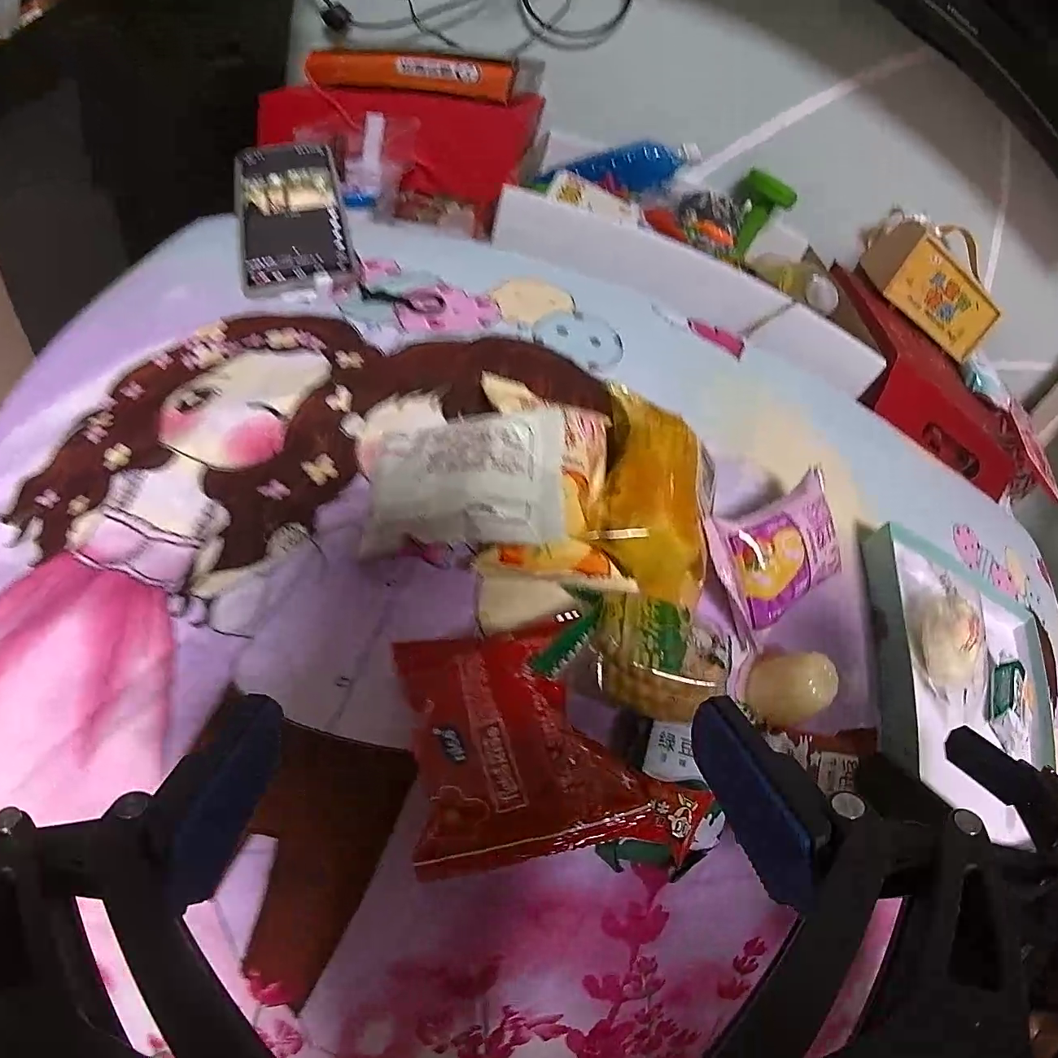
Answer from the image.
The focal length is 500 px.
To put the white packet located at (480, 479) on the opposite side of the phone in the camera's view, should it be moved left or right?
Answer:
Left
To drop the phone out of the shot soonest, which way should the camera pan, left or right?
Answer:
Right
With a gradient filter shading the upper part of the frame, which of the white packet located at (480, 479) or the phone receives heavier shading?
Answer:
The phone
In a nearest-first ordering of the phone and the white packet located at (480, 479) by distance from the camera, would placing the white packet located at (480, 479) second be wrong or correct?
Answer:
Wrong
If a ripple spread out evenly in all directions from the camera, which object would it pass first, the phone or the white packet located at (480, 479)?
Answer:
The white packet
